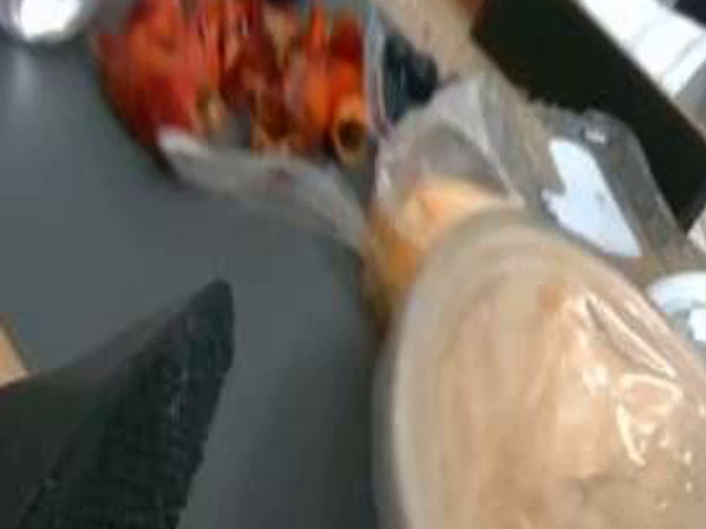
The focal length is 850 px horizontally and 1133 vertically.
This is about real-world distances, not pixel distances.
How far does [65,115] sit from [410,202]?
0.129 meters

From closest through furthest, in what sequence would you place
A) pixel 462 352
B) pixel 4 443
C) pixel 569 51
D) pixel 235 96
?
pixel 4 443 < pixel 462 352 < pixel 235 96 < pixel 569 51

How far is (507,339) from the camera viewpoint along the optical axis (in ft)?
0.924

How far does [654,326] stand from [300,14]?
0.831ft

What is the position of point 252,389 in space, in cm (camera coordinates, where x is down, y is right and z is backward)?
(3.1, -3.2, -28.9)

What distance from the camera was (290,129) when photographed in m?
0.383

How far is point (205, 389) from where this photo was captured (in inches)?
4.75

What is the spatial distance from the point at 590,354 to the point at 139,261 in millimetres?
162

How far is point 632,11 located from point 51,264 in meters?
0.606

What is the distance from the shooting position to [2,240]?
273mm

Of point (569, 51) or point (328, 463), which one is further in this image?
point (569, 51)

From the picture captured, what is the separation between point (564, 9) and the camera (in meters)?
0.694

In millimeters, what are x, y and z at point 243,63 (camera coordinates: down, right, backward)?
(-72, -50, -417)

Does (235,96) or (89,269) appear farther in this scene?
(235,96)

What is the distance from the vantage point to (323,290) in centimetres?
34.4

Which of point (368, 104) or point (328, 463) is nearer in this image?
point (328, 463)

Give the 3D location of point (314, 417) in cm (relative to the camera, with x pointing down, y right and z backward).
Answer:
(3.9, -1.2, -29.4)

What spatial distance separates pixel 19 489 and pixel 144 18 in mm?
299

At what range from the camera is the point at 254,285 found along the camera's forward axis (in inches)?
12.76

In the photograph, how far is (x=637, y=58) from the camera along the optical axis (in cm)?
67.6

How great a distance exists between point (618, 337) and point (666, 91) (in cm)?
40.4

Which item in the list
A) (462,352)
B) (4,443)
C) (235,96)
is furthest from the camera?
(235,96)

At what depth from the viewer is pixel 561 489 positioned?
0.283 m
